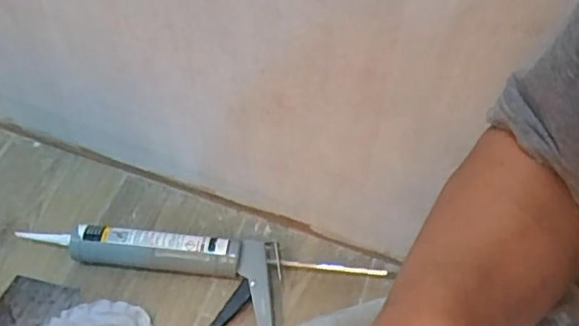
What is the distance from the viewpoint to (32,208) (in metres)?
0.878

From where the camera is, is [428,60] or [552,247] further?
[428,60]

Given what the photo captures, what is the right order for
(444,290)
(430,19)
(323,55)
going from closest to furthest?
(444,290) → (430,19) → (323,55)

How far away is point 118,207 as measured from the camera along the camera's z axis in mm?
889

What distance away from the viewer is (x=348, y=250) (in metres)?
0.846

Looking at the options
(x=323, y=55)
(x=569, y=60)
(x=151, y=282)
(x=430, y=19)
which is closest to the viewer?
(x=569, y=60)

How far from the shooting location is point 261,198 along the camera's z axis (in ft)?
2.649

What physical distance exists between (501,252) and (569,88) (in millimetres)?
89

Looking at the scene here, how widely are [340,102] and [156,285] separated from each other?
0.404 metres

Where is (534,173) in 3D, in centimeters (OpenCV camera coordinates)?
(13.7, 0.6, 31.8)

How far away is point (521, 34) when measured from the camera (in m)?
0.449

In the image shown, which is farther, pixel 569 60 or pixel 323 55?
pixel 323 55

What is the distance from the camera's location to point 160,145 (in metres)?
0.799

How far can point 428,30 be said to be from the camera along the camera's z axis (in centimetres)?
48.3

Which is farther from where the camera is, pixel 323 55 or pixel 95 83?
pixel 95 83

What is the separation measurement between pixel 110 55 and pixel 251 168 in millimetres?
224

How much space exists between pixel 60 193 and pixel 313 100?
495mm

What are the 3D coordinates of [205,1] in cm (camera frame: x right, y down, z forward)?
(-8.0, -15.3, 55.3)

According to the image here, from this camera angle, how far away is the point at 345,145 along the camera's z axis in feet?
2.153

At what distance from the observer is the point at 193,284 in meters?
0.814

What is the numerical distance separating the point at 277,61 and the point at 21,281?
1.662ft

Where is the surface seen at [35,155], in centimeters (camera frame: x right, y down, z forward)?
(-40.9, -1.2, 92.2)
